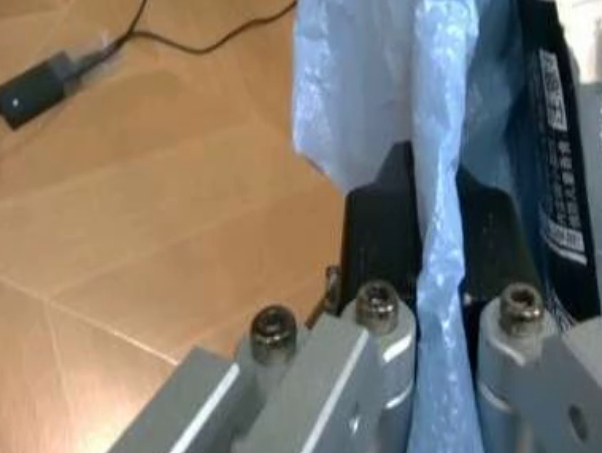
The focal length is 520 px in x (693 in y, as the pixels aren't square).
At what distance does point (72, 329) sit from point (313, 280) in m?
0.392

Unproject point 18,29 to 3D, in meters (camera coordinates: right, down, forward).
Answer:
(-0.503, -0.268, 0.985)

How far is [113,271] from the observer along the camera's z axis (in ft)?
2.913

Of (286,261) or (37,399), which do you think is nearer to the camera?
(37,399)

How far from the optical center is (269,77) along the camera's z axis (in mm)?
1102

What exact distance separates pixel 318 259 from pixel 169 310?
0.271 metres

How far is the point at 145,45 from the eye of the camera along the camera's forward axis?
41.15 inches

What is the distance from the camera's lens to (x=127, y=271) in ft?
2.932

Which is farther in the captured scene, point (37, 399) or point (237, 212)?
point (237, 212)

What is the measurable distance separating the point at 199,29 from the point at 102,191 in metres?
0.334

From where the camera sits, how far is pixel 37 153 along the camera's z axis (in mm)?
922

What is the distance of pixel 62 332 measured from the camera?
83.9cm

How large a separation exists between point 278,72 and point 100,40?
344 mm

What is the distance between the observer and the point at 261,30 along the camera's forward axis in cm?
113.9

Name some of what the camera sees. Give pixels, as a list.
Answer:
- dark printed carton (578, 174)

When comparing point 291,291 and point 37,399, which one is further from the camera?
point 291,291

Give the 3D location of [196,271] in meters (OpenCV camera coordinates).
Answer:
(-0.174, 0.056, 0.921)

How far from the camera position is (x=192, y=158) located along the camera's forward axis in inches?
39.11
